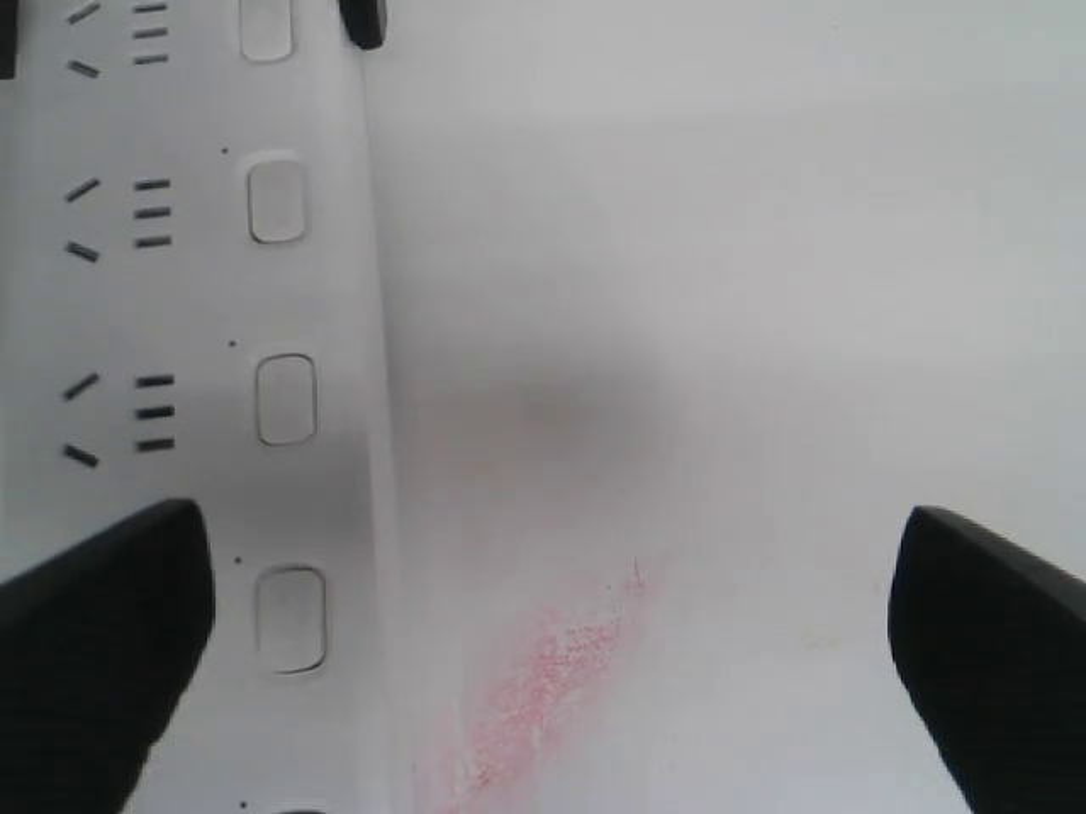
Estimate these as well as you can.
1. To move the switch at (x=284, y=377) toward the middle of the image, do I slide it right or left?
right
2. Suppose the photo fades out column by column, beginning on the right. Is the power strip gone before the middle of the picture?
no
